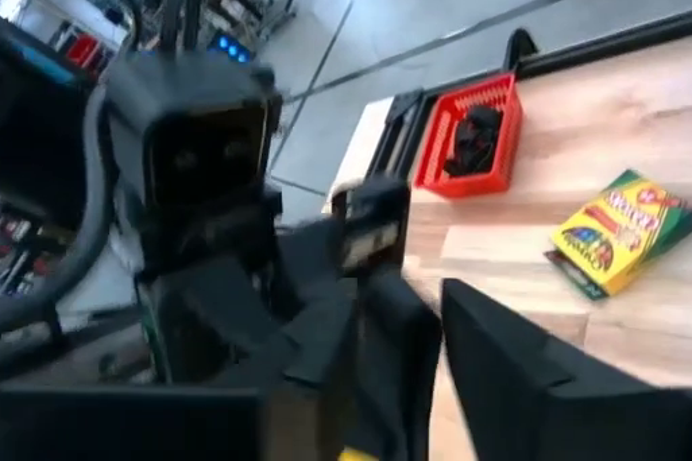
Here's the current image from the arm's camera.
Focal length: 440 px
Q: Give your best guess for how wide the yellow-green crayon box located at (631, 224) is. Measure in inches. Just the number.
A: 2.9
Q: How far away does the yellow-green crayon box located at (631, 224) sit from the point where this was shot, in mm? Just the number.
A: 382
